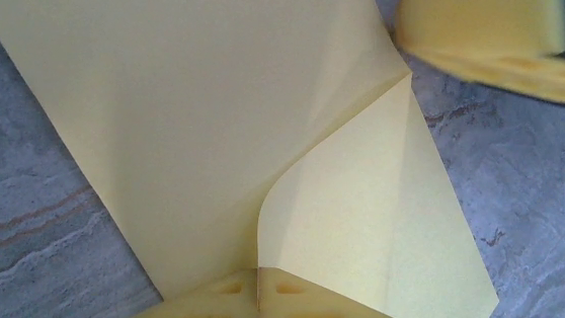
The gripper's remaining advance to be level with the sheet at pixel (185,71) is 0.019 m.
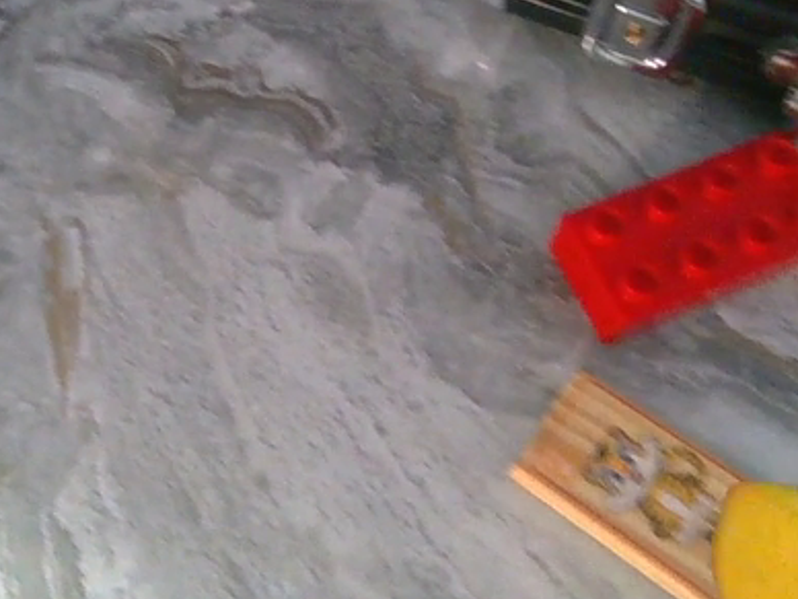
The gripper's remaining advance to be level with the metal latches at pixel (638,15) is 0.141 m.
